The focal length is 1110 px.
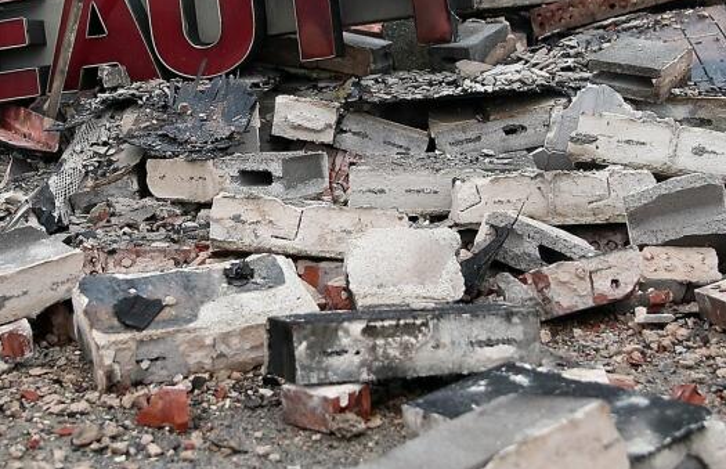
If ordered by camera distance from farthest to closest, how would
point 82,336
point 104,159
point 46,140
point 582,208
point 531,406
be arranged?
point 46,140, point 104,159, point 582,208, point 82,336, point 531,406

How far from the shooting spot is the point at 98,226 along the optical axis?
6.06 meters

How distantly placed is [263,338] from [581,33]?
4.78m

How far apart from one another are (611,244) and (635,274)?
2.44ft

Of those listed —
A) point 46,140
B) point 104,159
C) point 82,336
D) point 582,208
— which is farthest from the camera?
point 46,140

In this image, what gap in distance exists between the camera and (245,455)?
367cm

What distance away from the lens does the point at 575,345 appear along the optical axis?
4.61 meters

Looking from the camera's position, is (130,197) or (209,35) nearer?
(130,197)

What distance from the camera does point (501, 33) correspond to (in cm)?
834

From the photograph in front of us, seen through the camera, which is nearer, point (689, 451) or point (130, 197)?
point (689, 451)

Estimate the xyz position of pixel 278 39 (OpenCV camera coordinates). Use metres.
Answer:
(-0.65, -1.50, 8.43)

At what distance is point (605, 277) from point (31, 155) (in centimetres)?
484

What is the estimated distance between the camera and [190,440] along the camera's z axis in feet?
12.4

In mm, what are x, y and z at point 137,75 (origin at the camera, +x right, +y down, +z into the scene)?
(-1748, -1236, 8526)

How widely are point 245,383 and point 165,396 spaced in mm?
407

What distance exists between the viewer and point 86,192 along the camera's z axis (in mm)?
6401

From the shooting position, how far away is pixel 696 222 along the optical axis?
17.6ft

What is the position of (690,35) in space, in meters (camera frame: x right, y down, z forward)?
(2.30, -1.40, 7.70)

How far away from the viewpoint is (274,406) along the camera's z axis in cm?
403

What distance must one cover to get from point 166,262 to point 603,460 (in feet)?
10.2

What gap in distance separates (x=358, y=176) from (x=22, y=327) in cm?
201

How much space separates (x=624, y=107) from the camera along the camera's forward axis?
619 centimetres

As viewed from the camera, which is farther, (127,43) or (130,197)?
(127,43)
